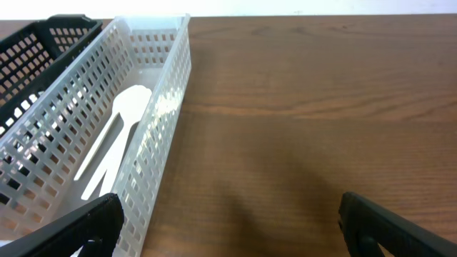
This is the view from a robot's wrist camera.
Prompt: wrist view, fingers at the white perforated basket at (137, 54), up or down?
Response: up

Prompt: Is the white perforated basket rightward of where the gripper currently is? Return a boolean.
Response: false

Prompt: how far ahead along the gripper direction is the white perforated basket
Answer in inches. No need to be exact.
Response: about 13 inches

